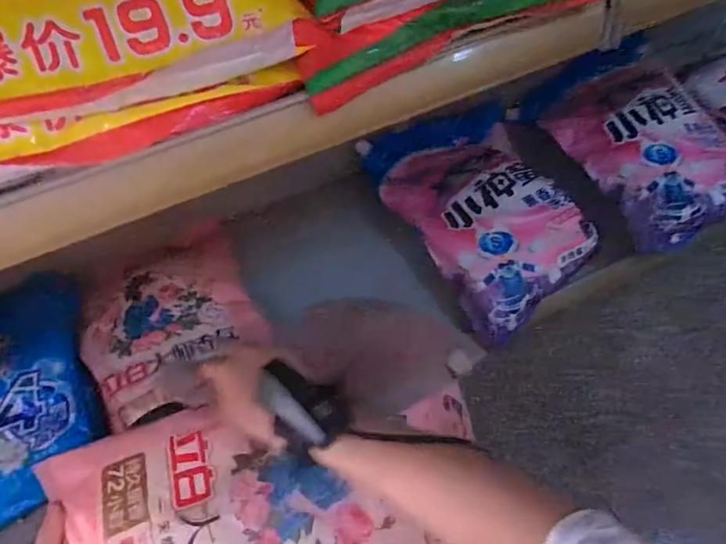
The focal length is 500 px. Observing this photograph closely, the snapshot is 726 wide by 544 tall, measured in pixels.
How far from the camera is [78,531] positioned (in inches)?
15.62

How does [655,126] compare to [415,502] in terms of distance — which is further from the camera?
[655,126]

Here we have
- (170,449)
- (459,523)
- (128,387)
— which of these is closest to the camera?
(459,523)

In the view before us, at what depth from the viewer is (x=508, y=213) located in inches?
30.84

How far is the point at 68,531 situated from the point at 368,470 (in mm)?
248

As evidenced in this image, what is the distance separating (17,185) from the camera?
30.6cm

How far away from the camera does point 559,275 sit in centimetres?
75.2

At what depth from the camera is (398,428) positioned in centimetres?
43.0

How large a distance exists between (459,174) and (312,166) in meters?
0.253

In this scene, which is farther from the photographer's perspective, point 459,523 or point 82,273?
point 82,273

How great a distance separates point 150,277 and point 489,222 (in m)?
0.537

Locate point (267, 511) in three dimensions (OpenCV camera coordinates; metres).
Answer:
(-0.074, 0.186, 0.388)

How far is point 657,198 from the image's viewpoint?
0.749 m

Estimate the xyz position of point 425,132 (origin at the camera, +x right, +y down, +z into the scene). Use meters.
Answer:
(0.114, -0.253, 0.903)

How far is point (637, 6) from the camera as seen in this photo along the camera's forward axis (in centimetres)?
90.6

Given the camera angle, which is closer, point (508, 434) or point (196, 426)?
point (196, 426)

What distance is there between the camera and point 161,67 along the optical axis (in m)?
0.310

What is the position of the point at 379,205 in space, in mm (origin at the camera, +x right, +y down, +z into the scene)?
(29, -113, 847)

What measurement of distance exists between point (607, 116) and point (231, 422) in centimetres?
77.3

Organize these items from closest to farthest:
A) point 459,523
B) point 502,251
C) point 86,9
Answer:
point 86,9
point 459,523
point 502,251

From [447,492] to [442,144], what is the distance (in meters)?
0.649

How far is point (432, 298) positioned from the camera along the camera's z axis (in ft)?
2.566

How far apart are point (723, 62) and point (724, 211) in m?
0.397
